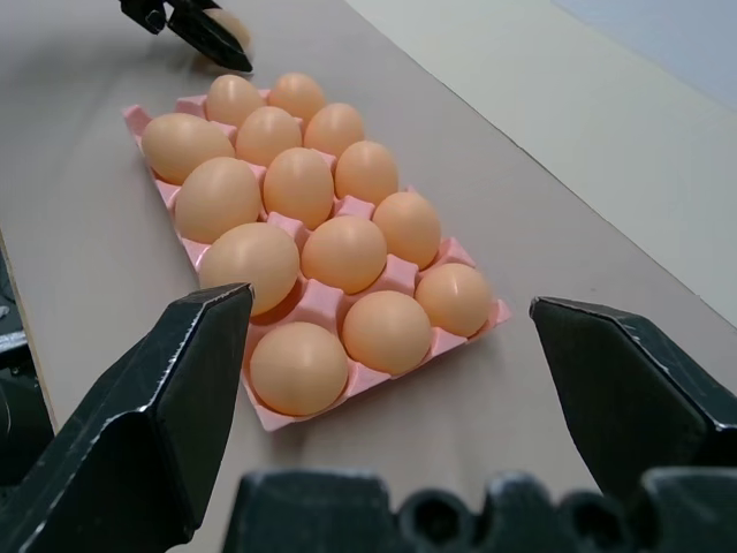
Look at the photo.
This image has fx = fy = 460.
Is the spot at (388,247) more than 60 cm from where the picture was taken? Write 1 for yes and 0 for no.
0
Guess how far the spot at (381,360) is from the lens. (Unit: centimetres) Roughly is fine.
20 cm.
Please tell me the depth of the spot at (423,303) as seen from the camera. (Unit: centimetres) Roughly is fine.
22 cm.
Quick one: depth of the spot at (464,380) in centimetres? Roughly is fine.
24 cm.
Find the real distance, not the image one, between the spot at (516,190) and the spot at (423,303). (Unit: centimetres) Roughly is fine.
18 cm.
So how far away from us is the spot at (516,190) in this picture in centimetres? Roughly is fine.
36 cm.
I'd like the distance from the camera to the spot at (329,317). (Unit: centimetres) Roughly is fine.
21 cm.
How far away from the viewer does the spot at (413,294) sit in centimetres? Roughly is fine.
23 cm.
